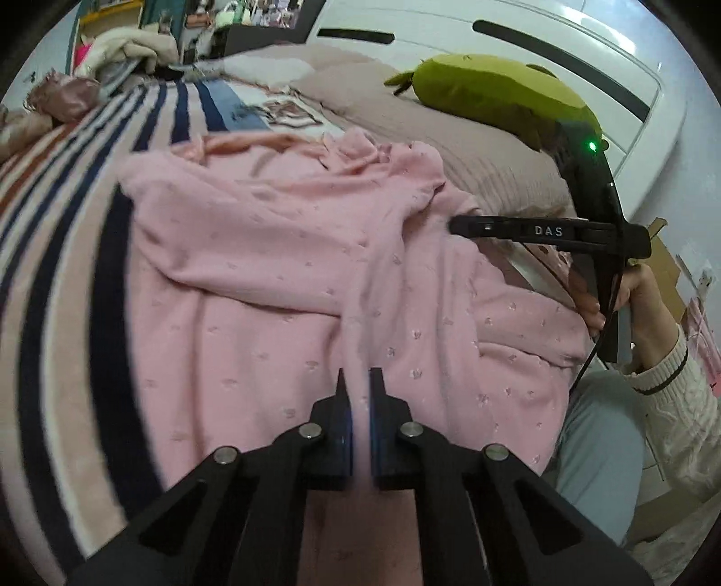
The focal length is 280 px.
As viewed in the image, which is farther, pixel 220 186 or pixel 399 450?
pixel 220 186

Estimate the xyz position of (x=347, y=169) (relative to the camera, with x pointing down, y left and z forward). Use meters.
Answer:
(-0.135, 0.012, 0.254)

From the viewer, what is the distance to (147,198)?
0.411 feet

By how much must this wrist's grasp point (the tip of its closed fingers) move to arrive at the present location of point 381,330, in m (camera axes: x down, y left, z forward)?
(-0.021, -0.012, 0.015)

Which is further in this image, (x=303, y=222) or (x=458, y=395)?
(x=303, y=222)

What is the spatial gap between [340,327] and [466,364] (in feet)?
0.245

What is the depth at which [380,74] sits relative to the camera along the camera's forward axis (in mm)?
475

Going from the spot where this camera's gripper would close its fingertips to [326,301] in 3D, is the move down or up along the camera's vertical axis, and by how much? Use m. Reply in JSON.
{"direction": "up", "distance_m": 0.037}

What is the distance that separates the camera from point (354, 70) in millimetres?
489

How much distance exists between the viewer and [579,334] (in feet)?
0.579

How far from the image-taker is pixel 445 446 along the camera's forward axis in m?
0.071

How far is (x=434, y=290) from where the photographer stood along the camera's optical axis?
0.552 feet

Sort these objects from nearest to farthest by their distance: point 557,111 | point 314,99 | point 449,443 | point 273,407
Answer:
point 449,443, point 273,407, point 557,111, point 314,99

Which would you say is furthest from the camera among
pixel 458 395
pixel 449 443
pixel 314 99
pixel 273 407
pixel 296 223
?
pixel 314 99

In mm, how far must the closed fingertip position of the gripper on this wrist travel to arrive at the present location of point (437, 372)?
46

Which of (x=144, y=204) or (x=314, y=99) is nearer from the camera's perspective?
(x=144, y=204)

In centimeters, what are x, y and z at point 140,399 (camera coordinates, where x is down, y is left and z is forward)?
(4.5, 10.5, 9.6)

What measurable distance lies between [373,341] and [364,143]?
233 mm

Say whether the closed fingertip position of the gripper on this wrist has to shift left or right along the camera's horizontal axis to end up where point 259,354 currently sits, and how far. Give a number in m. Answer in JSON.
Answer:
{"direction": "left", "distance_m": 0.048}

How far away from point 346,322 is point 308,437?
0.240 feet

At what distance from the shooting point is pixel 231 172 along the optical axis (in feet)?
0.774

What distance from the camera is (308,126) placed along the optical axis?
388 millimetres

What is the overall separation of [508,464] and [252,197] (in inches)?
8.35

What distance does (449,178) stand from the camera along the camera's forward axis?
25.9cm

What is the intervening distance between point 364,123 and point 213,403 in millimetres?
429

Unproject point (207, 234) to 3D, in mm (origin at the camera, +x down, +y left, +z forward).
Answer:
(-41, 90, 142)

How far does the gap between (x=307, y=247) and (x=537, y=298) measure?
0.553ft
